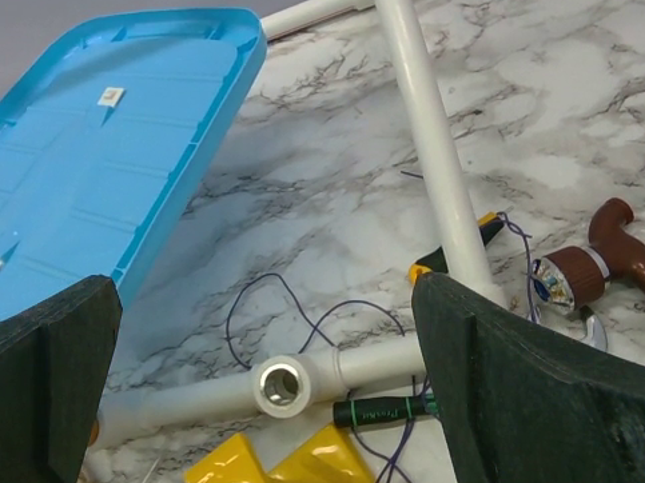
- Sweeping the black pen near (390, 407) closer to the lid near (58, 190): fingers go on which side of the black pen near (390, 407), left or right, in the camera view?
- right
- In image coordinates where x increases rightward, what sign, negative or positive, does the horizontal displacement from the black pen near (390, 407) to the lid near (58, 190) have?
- negative
